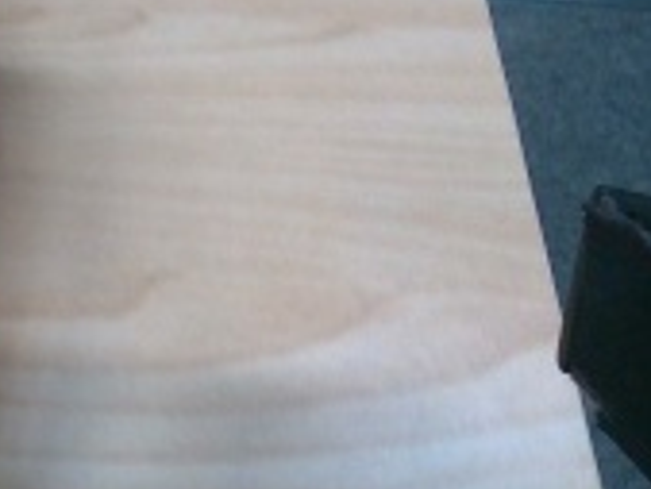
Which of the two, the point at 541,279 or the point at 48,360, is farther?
the point at 541,279

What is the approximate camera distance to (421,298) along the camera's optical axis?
20.7cm

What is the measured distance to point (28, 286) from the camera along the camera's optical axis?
0.191 meters

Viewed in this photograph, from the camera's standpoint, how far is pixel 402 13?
27.1cm

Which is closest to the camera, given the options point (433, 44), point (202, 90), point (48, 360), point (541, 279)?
point (48, 360)

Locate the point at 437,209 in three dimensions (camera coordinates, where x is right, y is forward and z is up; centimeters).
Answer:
(2.7, 22.4, 0.9)

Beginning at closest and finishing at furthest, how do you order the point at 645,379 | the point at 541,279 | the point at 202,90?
1. the point at 645,379
2. the point at 541,279
3. the point at 202,90

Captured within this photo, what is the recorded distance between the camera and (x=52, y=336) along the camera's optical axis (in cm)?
18.5

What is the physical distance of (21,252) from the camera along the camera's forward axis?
0.197 meters

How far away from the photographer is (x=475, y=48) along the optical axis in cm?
26.5

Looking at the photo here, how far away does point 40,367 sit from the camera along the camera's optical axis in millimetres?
180

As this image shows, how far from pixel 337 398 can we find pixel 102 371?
0.169 ft

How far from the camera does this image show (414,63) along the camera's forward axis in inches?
10.12

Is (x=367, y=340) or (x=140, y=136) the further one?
(x=140, y=136)

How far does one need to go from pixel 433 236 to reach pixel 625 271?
0.416ft

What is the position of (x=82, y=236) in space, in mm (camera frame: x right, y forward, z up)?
(-60, 202, 2)

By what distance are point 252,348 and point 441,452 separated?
0.146 ft

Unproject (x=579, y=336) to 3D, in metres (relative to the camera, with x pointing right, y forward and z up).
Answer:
(0.027, 0.100, -0.010)

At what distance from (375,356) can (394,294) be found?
18 millimetres

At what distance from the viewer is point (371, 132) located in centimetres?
23.7

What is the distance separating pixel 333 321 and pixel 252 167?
5.0 cm

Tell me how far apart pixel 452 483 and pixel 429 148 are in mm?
93

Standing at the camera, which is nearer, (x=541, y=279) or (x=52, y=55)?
(x=541, y=279)
